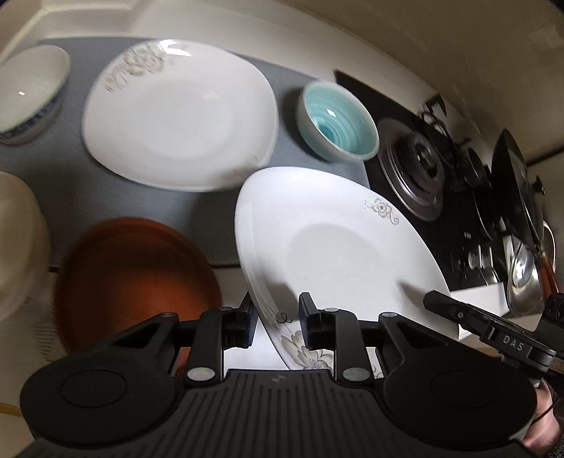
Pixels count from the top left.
The estimated depth of the point at (172,180) from the camera is 8.2 inches.
The point at (256,142) lies at roughly 10.1 inches from the camera.
From where the picture was taken, the point at (359,31) is about 15.5 inches away.
The real-world distance between the point at (243,75) and the point at (124,169) is approximately 7.1 inches.
The point at (124,169) appears at a camera distance of 7.4 inches.
The range from the camera to the point at (179,295) is 7.9 inches.
Comparing how far the point at (243,75) and the point at (465,195) are from the camera, the nearer is the point at (243,75).
The point at (179,295) lies at a distance from the point at (172,180) of about 3.8 inches.
